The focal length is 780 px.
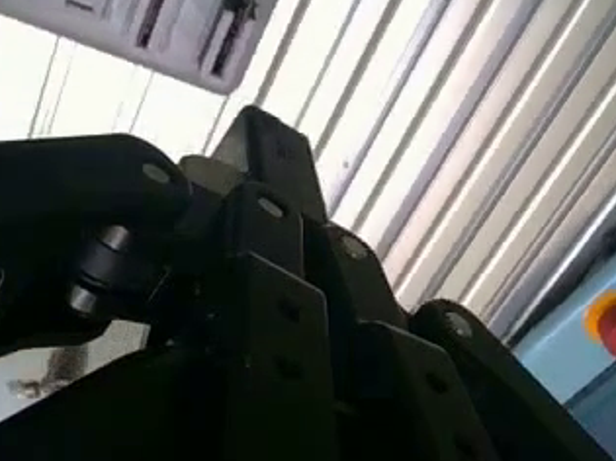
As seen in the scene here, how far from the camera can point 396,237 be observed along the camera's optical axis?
43.9 centimetres

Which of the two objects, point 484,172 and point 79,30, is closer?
point 79,30

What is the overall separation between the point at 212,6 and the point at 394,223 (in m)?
0.16

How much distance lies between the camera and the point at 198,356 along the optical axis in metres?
0.09

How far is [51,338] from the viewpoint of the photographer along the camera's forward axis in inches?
3.97

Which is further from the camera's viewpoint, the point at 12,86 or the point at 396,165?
the point at 396,165

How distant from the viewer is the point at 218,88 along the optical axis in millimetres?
371

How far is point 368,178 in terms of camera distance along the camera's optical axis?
415mm

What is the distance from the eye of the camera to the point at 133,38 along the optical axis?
327mm

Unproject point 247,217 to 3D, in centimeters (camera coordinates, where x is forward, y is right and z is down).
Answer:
(11.2, -0.9, -0.2)

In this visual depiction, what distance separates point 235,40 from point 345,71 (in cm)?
6.7

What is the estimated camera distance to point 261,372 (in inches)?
3.17

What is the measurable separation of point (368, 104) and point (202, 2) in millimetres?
99

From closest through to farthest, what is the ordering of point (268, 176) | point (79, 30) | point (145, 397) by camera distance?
point (145, 397) < point (268, 176) < point (79, 30)

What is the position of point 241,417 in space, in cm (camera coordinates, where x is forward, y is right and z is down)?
(7.3, -0.6, 1.7)

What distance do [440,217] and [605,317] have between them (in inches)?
3.94

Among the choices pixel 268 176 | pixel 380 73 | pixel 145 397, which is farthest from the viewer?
pixel 380 73

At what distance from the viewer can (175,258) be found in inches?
4.33

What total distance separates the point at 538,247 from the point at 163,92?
22.7 cm

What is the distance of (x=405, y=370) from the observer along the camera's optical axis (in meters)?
0.09

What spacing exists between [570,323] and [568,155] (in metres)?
0.09

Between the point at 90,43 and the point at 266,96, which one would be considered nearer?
the point at 90,43

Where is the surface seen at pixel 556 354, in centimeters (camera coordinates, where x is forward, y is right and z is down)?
(45.3, 13.8, 6.9)
